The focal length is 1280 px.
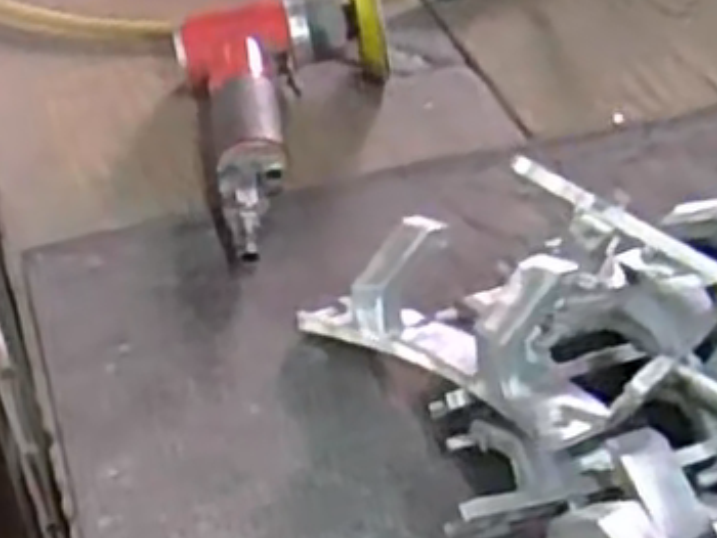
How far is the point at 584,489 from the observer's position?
459 millimetres

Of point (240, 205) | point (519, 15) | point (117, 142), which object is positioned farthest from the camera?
point (519, 15)

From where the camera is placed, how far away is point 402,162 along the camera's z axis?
637 mm

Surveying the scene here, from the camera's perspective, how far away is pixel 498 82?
71.9cm

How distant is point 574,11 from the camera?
75.5cm

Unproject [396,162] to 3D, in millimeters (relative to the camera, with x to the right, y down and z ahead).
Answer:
(18, -53, 636)

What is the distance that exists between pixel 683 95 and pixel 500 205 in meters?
0.154

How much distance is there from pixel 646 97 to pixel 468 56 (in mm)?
99

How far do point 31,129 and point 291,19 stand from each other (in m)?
0.152

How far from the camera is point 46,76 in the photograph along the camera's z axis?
70.4 centimetres

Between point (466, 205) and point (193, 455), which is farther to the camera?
point (466, 205)

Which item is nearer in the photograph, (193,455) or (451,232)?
(193,455)

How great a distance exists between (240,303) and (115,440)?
3.31 inches

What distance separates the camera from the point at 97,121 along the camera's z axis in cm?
67.5

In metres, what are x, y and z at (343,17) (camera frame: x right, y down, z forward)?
(-0.008, -0.135, 0.680)

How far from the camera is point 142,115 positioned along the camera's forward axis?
680 mm

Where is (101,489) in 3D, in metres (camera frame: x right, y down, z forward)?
(-0.101, 0.087, 0.500)

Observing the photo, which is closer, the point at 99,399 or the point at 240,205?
the point at 99,399

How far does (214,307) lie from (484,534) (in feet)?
0.523

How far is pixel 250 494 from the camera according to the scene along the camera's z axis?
1.626 feet

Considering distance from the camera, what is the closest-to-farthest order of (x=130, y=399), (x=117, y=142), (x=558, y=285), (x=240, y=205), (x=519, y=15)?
(x=558, y=285) < (x=130, y=399) < (x=240, y=205) < (x=117, y=142) < (x=519, y=15)

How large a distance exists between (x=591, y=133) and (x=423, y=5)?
15.6 centimetres

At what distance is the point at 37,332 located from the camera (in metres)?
0.565
